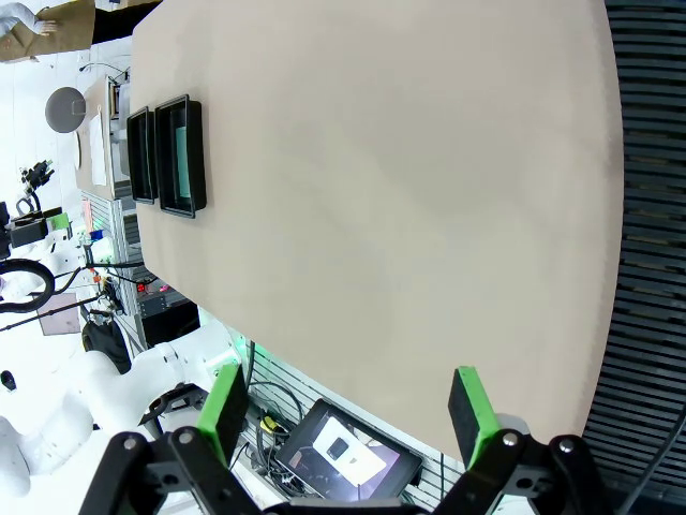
Compare the depth of the point at (614,15) and the point at (407,341); which is closer to the camera?
A: the point at (407,341)
B: the point at (614,15)
B
Of the point at (345,207) and the point at (211,35), which one is farther from the camera?
A: the point at (211,35)
B: the point at (345,207)
A
What depth does the camera see the point at (252,207) at?
A: 13cm
B: 25cm
C: 48cm
D: 93cm
C
Could you estimate how far the point at (321,187) is from the camera?
A: 39cm
B: 73cm
C: 136cm
A
So how far away from us is the point at (266,209) in this picture?
A: 27cm
B: 78cm
C: 46cm
D: 132cm
C
I'd like to know the distance between the point at (345,207) and the point at (614,15).
A: 45cm
B: 69cm
C: 29cm
D: 19cm
C
